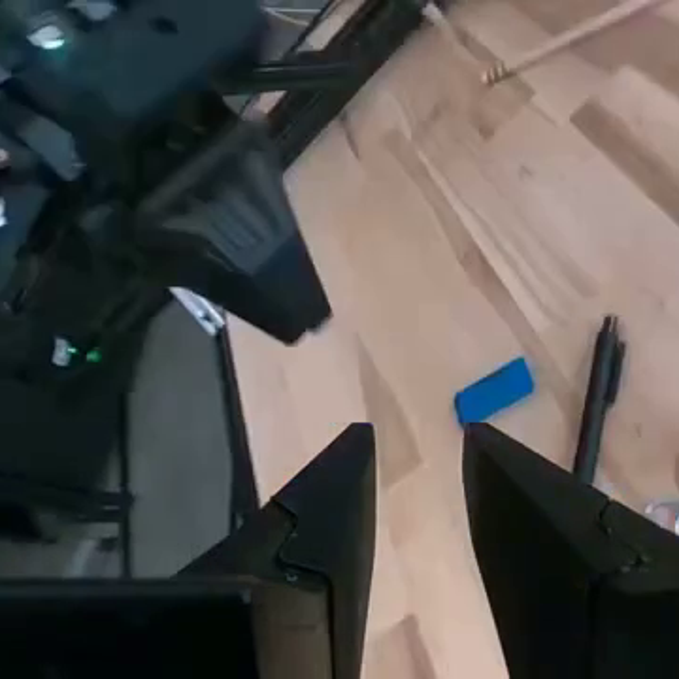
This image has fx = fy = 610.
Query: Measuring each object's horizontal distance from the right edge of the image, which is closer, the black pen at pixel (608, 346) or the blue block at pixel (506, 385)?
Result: the black pen
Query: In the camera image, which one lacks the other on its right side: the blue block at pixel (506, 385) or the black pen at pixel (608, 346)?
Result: the black pen
